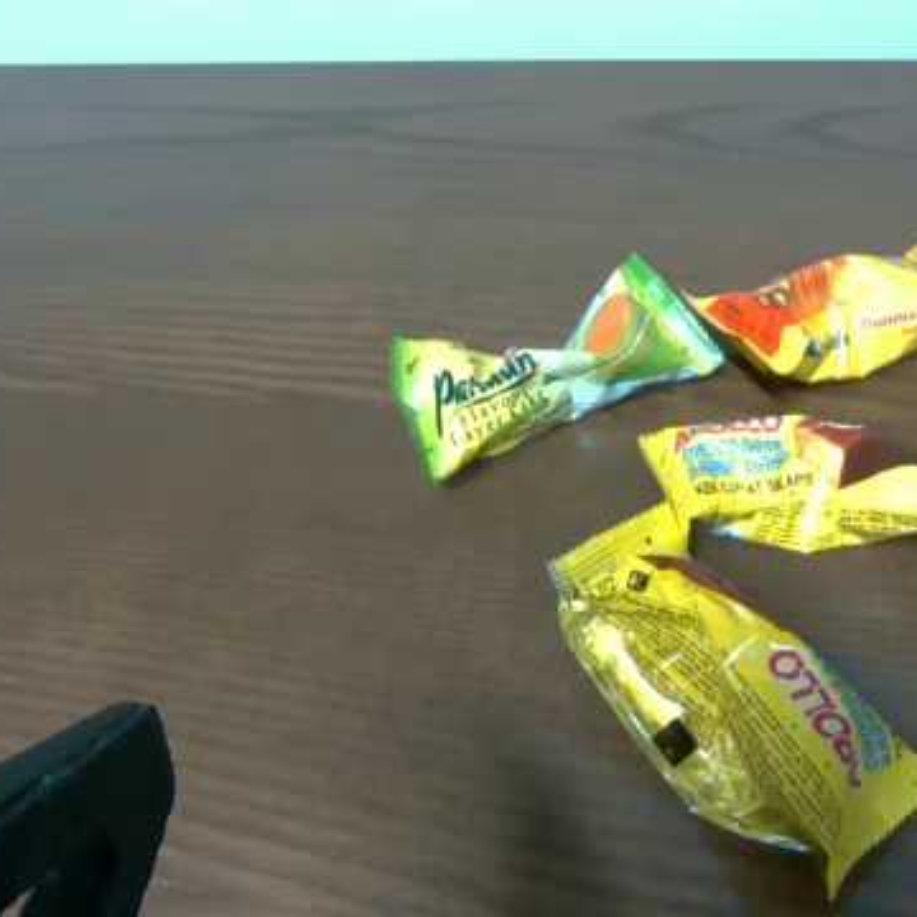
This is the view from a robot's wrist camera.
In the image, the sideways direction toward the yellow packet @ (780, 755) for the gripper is right.
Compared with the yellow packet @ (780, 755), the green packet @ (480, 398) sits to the left in the photo.
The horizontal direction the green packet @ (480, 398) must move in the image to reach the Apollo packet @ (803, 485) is right.
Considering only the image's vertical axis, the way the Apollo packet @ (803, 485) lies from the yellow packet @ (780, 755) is up.
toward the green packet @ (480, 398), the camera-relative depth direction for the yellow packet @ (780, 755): farther
